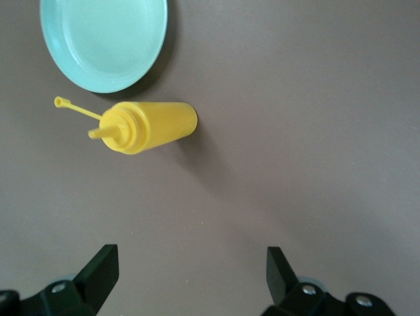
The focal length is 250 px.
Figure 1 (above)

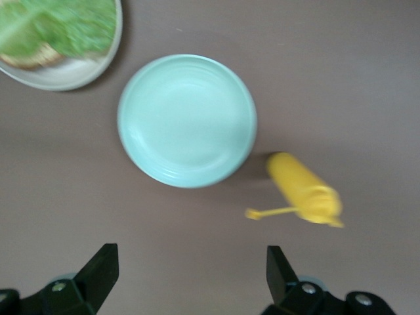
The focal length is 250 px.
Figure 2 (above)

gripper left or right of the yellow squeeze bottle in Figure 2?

left

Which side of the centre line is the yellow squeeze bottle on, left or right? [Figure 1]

left

